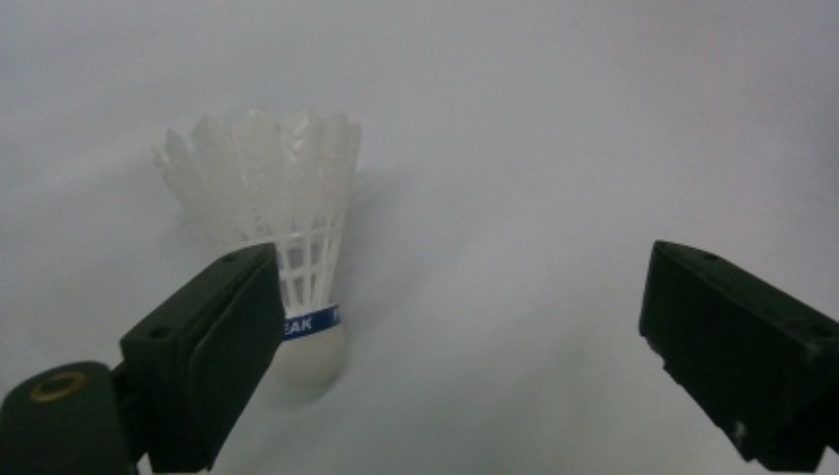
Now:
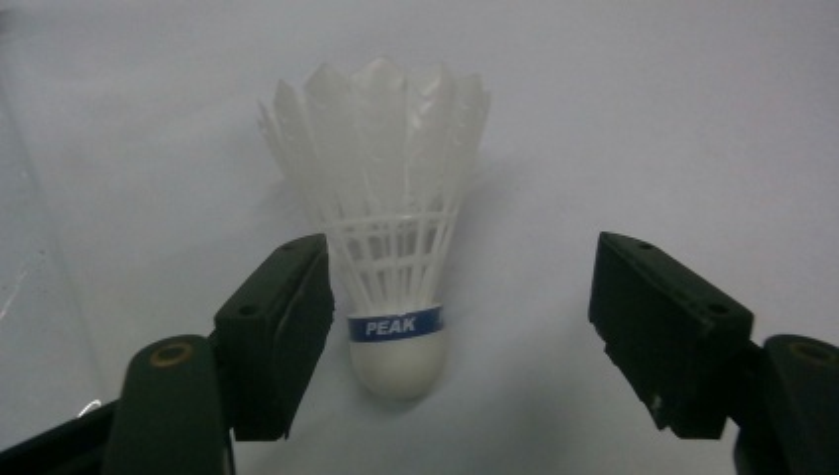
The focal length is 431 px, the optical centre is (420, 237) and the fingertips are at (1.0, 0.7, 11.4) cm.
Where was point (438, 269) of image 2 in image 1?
[330, 274]
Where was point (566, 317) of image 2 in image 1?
[452, 303]
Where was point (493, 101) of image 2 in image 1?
[364, 129]
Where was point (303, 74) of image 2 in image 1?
[189, 122]
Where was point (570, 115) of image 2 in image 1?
[442, 130]
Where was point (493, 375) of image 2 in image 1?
[391, 357]
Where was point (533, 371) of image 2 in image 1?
[425, 350]
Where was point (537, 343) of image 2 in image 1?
[427, 327]
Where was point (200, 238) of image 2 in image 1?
[107, 268]
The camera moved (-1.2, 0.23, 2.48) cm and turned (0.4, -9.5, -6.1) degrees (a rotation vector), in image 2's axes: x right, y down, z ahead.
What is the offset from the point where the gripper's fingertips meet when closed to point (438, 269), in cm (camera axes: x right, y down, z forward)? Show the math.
Same point in image 1: (330, 274)
Lens distortion: small
Corrected for the turn = (330, 274) rotated by (-0.4, 9.5, 6.1) degrees = (399, 270)
Parallax in x = 399 - 438 = -39 px
Pixels from centre = 399 - 420 = -21 px
Depth = (focal length * move right - pixels from centre * move ahead) / parallax = (431 * (-1.2) - (-21) * 2.48) / (-39) = (-517.2 - (-52.08)) / (-39) = -465.12 / (-39) = 11.9 cm
Right of the camera = (x - centre x) * depth / focal length = (438 - 420) * 11.9 / 431 = 0.5 cm
Down from the camera = (y - centre y) * depth / focal length = (269 - 237) * 11.9 / 431 = 0.9 cm
From the fingertips = (right, down, depth) - fingertips = (0.5, 0.9, 11.9) - (1.0, 0.7, 11.4) = (-0.5, 0.2, 0.5) cm
Between the fingers? yes
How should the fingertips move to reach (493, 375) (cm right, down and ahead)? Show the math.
Same point in image 1: (391, 357)
Lens distortion: small
Corrected for the turn = (391, 357) rotated by (-0.4, 9.5, 6.1) degrees = (450, 360)
Parallax in x = 450 - 493 = -43 px
Pixels from centre = 450 - 420 = 30 px
Depth = (focal length * move right - pixels from centre * move ahead) / parallax = (431 * (-1.2) - 30 * 2.48) / (-43) = (-517.2 - 74.4) / (-43) = -591.6 / (-43) = 13.8 cm
Right of the camera = (x - centre x) * depth / focal length = (493 - 420) * 13.8 / 431 = 2.3 cm
Down from the camera = (y - centre y) * depth / focal length = (375 - 237) * 13.8 / 431 = 4.4 cm
From the fingertips = (right, down, depth) - fingertips = (2.3, 4.4, 13.8) - (1.0, 0.7, 11.4) = (1.3, 3.7, 2.4) cm
Between the fingers? no
